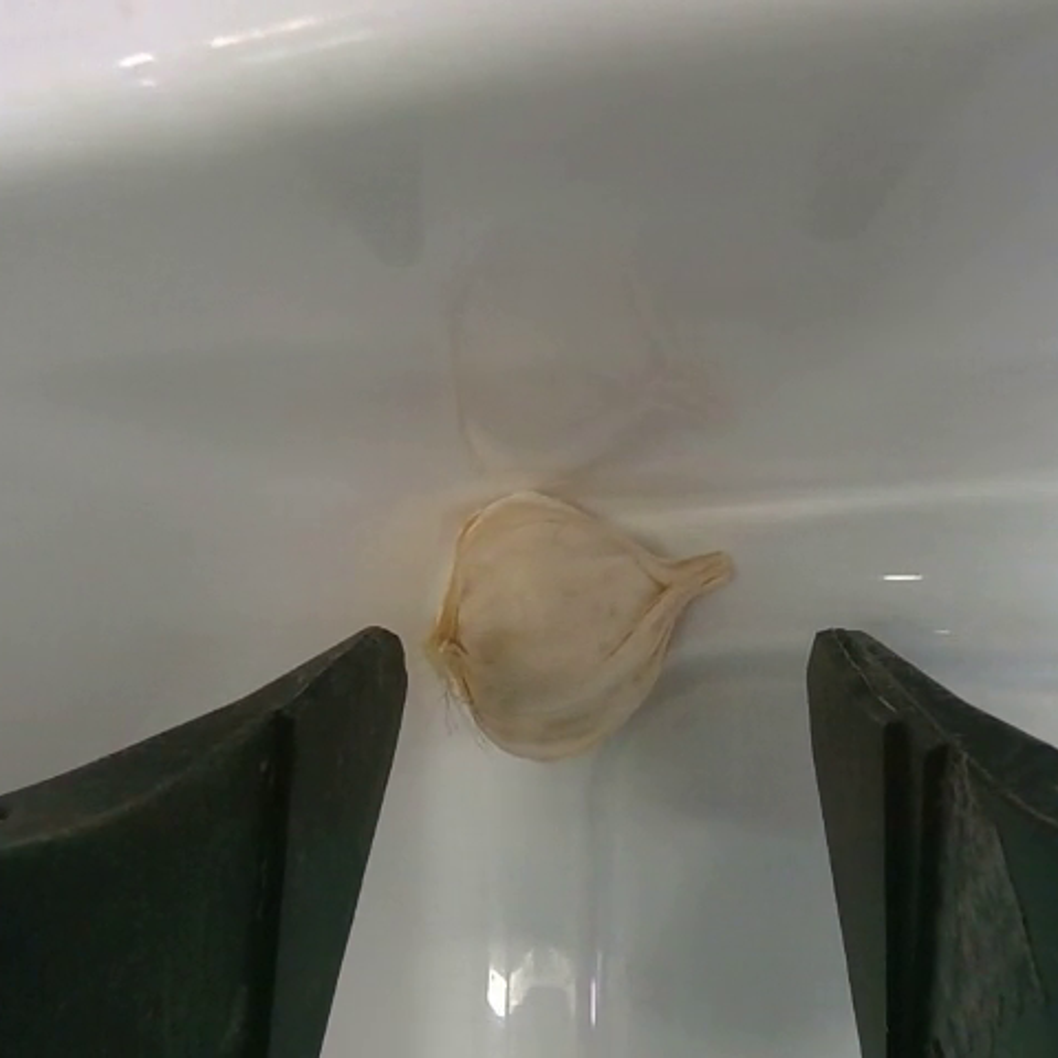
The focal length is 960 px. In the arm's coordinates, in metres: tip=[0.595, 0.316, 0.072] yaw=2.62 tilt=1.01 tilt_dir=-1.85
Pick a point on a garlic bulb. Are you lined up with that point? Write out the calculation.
Garlic bulb: pixel (567, 600)
Going straight down, the gripper lands at: (682, 644)
Offset right in the picture ≈ -0.020 m
Offset up in the picture ≈ 0.008 m
Picture right, in the arm's axes = (cos(yaw), sin(yaw)) = (cos(2.62), sin(2.62)) = (-0.867, 0.498)
Picture up, in the arm's axes = (-sin(yaw), cos(yaw)) = (-0.498, -0.867)
Move = offset right × picture right + offset up × picture up = -0.020 × (-0.867, 0.498) + 0.008 × (-0.498, -0.867) = (0.013, -0.017) m
New position = tip + move = (0.595, 0.316) + (0.013, -0.017) = (0.608, 0.299) m
Length of the move = √(0.013² + (-0.017)²) = 0.021 m
Lined up (within 0.02 m)? 0.021 ≥ 0.02, so no
